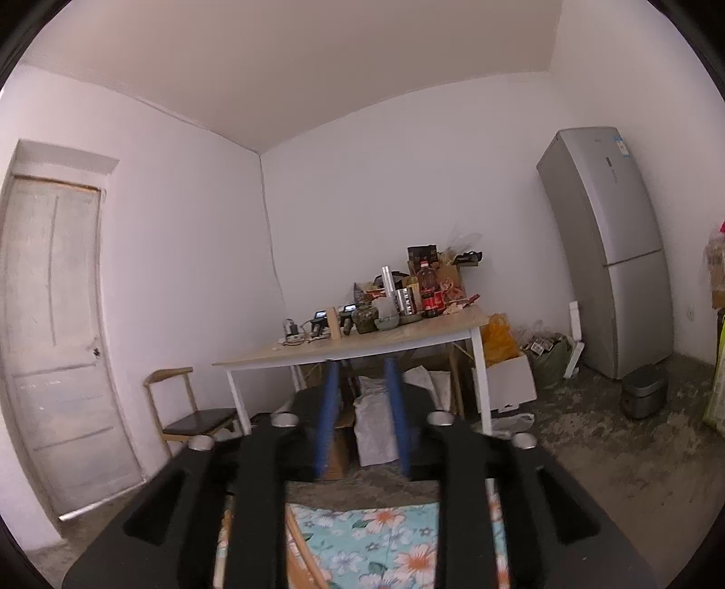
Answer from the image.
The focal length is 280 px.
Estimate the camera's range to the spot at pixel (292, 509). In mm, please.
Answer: 382mm.
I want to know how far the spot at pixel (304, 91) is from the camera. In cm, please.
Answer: 191.8cm.
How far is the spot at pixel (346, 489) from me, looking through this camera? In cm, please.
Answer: 110.1cm.
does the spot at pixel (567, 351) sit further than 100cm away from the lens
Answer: Yes.
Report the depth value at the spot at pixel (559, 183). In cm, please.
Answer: 146.3cm.
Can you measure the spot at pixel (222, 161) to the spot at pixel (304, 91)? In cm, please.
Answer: 100.0cm.
